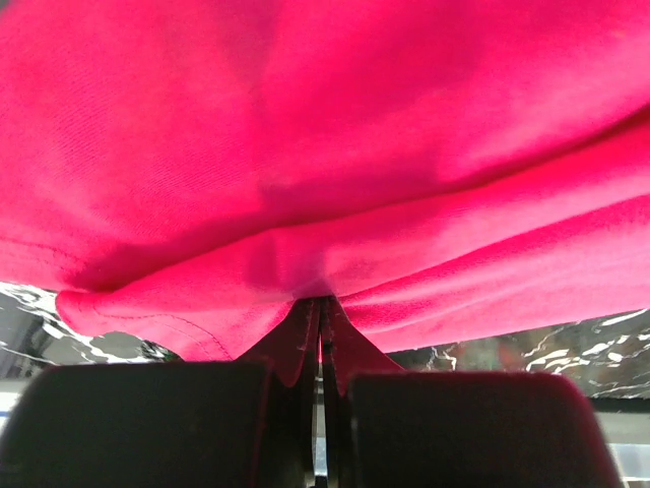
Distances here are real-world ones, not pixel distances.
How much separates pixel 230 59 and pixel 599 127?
8.4cm

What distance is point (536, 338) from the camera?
190 millimetres

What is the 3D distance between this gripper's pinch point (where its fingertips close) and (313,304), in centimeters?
2.5

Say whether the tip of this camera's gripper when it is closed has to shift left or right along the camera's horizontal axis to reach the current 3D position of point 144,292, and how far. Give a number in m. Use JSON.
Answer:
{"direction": "left", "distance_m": 0.057}

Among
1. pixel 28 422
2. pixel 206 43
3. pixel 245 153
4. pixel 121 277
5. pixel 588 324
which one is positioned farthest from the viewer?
pixel 588 324

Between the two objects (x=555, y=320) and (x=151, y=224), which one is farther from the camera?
(x=555, y=320)

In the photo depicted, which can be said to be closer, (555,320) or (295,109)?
(295,109)

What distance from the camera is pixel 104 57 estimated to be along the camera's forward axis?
77 millimetres

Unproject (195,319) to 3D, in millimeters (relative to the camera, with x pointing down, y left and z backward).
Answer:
(27, 49, -147)

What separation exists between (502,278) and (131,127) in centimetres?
11.2

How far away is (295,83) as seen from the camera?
0.272ft

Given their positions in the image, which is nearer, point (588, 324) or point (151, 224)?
point (151, 224)

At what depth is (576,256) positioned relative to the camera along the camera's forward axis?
0.378ft

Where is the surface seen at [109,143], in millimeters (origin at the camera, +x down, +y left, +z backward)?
(-24, 51, -92)

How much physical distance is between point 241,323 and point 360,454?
0.405 feet

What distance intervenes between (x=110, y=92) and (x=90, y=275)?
0.07 m

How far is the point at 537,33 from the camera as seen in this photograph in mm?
74

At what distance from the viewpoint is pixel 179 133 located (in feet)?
0.30

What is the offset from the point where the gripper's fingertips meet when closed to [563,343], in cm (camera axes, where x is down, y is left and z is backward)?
(2.8, -11.9, -4.6)

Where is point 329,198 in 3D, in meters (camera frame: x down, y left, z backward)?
(-0.013, -0.001, -0.108)

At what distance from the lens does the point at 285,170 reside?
10.0 centimetres

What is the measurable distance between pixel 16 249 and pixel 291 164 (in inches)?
3.43

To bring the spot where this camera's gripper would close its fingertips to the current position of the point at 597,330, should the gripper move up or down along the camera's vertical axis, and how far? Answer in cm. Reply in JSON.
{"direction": "down", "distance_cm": 1.9}

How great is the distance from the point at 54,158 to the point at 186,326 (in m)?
0.08

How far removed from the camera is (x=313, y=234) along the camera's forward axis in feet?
0.36

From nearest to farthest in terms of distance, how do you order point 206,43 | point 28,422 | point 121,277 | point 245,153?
point 28,422, point 206,43, point 245,153, point 121,277

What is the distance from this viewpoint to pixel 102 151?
0.307ft
